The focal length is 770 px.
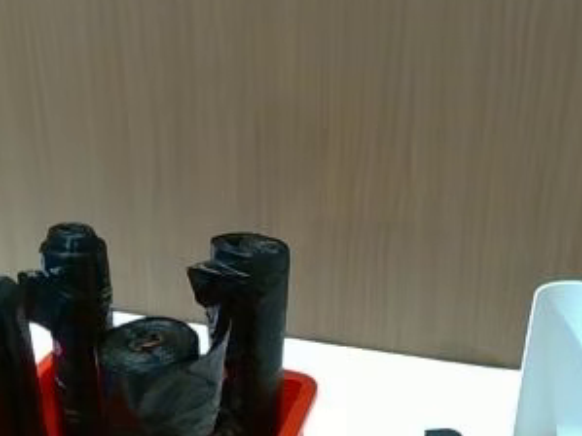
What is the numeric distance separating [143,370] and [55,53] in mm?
401

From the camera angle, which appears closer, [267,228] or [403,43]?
[403,43]

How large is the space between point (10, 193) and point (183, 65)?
0.711ft

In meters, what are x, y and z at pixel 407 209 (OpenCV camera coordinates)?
(0.089, -0.007, 0.598)

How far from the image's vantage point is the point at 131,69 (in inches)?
24.31

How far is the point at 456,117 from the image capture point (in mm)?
563

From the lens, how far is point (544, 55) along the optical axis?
0.532m

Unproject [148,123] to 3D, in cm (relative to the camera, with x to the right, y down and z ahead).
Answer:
(-11.8, -7.8, 63.1)

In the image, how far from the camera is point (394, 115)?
57.5cm

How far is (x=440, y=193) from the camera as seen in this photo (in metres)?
0.586

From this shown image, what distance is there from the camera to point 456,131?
56.6 centimetres

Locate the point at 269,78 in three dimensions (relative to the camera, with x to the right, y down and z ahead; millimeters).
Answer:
(-17, -107, 590)

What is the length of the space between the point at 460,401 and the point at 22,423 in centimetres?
33.0

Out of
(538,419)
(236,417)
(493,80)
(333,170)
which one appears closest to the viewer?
(236,417)

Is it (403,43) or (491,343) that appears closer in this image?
(403,43)

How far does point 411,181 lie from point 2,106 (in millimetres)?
360

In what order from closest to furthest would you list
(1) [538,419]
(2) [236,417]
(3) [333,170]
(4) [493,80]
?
(2) [236,417] < (1) [538,419] < (4) [493,80] < (3) [333,170]

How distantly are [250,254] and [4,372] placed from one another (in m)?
0.140

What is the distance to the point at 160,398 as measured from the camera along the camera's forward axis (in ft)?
1.036

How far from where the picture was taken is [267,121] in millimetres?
603

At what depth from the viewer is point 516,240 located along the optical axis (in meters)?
0.582

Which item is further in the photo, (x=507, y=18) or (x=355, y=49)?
(x=355, y=49)

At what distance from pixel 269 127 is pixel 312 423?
0.227m
